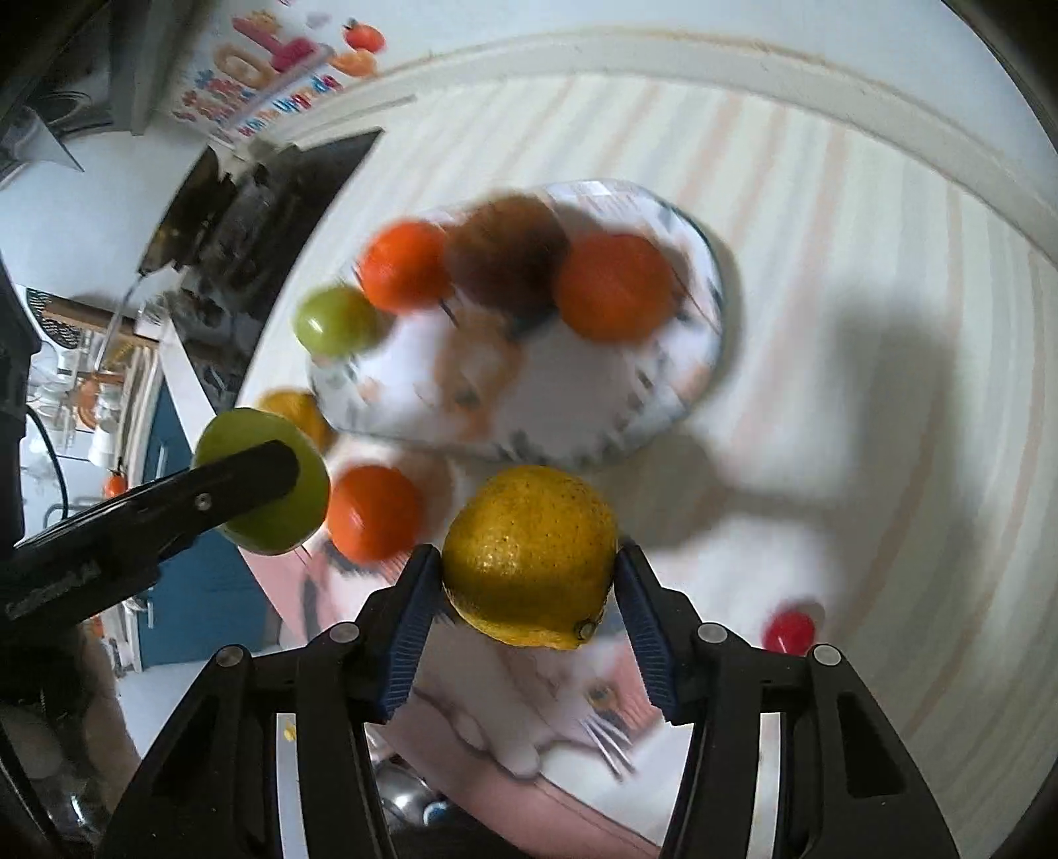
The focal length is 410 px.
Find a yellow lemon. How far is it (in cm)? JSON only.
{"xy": [530, 550], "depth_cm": 10.1}
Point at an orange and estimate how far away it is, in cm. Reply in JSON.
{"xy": [615, 287], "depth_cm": 15.2}
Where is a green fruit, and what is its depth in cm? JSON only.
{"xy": [336, 323], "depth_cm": 23.6}
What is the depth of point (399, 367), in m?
0.26
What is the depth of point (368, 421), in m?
0.25
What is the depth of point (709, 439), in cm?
18.0
